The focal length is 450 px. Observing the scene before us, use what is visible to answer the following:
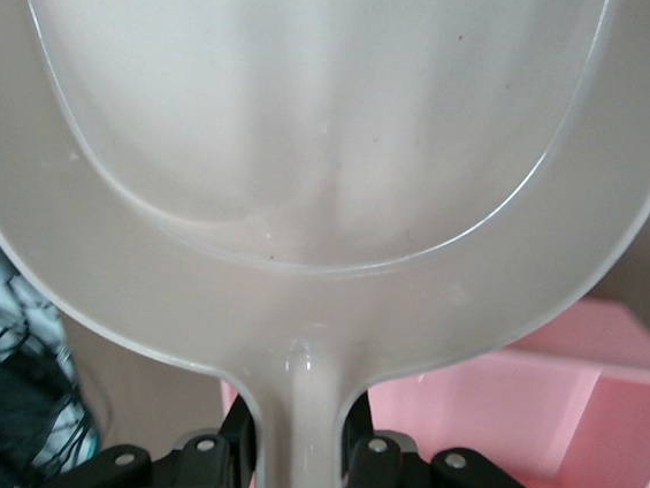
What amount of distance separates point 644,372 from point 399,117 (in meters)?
0.236

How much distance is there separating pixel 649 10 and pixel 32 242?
0.659 feet

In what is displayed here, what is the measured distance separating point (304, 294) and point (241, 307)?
25 mm

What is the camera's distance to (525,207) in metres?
0.163

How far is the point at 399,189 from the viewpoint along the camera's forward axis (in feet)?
0.581

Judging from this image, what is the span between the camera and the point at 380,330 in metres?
0.154

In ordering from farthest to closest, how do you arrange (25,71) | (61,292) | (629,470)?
(629,470) > (25,71) > (61,292)

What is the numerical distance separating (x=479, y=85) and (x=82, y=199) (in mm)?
150

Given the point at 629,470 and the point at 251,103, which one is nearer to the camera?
the point at 251,103

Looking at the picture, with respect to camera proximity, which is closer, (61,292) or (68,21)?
(61,292)

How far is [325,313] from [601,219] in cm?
9.6

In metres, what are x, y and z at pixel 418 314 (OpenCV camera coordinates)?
(0.033, 0.025, 0.155)

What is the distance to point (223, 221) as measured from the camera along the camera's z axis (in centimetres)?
18.1

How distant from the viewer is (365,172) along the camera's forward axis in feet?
0.581

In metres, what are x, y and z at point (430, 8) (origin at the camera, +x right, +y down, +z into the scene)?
(0.037, -0.083, 0.158)

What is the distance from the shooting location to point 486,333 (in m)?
0.136

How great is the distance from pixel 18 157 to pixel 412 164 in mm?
137

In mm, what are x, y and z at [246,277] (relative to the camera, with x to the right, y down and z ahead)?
(-30, 13, 174)

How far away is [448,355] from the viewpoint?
0.447ft

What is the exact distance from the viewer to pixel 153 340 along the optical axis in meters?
0.137

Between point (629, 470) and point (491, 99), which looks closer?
point (491, 99)

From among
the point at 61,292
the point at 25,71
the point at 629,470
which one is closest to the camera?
the point at 61,292

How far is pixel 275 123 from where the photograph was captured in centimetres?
17.5
